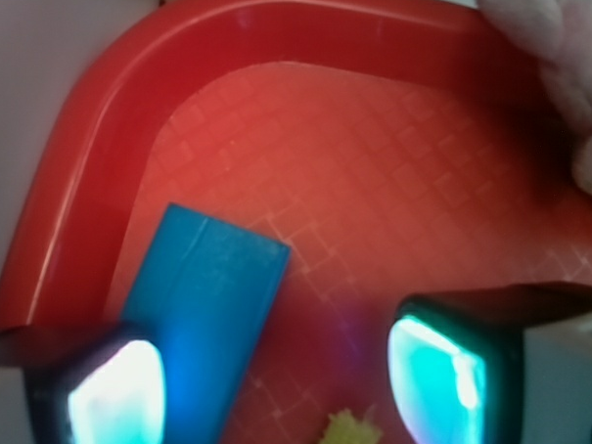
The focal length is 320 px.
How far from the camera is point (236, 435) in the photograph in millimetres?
72

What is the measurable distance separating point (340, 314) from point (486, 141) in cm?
6.4

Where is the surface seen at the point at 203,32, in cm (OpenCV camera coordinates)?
(-2.4, -5.0, 8.3)

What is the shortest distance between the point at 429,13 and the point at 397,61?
14mm

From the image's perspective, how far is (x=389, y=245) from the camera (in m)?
0.083

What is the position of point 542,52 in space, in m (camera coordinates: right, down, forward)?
(0.052, -0.036, 0.065)

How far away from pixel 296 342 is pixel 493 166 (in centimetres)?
7.2

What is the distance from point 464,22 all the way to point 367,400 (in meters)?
0.098

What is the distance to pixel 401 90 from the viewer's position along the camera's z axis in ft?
0.306

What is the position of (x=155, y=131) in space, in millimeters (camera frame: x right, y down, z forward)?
(-39, -25, 87)

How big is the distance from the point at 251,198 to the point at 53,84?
57mm

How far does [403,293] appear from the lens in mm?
81

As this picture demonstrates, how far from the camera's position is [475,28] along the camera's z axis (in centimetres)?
8.1

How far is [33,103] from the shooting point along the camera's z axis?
0.225ft

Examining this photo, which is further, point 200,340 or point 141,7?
point 141,7

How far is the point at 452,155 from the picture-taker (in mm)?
90

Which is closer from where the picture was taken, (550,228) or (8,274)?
(8,274)

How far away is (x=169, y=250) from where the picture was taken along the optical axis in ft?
0.229

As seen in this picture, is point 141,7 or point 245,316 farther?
point 141,7

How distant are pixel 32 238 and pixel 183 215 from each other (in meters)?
0.035

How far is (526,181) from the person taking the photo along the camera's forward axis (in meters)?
0.090
